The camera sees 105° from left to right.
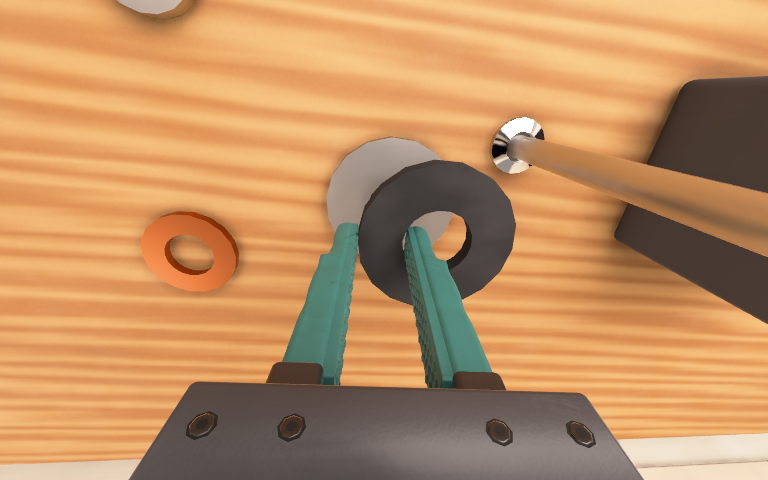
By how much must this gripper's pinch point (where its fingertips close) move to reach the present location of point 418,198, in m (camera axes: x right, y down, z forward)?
(0.019, -0.021, -0.014)

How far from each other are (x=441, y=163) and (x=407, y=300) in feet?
0.279

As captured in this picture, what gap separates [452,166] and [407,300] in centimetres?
8.5

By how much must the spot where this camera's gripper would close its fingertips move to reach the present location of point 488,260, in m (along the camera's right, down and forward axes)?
(0.063, 0.013, 0.006)

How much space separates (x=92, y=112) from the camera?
0.209m

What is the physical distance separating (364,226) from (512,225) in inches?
3.25

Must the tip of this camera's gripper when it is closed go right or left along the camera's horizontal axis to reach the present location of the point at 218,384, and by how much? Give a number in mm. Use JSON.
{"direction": "left", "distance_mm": 31}

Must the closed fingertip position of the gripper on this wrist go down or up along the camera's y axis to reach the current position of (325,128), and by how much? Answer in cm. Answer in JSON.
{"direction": "up", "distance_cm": 8.5}

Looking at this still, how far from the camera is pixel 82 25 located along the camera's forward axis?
0.188 metres

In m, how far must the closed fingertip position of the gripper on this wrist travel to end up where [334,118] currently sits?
0.113

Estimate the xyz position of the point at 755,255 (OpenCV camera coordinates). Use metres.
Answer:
(0.233, 0.010, 0.185)

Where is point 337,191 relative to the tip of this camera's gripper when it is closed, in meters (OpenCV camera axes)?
(-0.037, -0.039, 0.073)

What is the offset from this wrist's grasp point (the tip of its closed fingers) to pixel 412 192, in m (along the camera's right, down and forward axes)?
(0.016, -0.023, -0.016)

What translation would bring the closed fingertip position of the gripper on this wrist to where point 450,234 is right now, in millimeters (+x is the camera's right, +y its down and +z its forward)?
(64, -4, 108)

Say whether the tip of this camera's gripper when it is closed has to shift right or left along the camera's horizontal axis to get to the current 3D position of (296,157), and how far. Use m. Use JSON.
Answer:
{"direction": "left", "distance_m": 0.068}

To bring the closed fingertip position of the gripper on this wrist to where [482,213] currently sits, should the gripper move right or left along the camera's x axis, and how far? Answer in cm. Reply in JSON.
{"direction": "right", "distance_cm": 5.5}

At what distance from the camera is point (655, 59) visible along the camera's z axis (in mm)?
226

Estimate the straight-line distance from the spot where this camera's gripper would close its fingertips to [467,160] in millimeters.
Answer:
125

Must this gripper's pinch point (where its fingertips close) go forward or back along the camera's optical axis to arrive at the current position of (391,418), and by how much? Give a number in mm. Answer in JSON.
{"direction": "back", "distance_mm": 114}

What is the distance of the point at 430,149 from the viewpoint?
0.790 ft
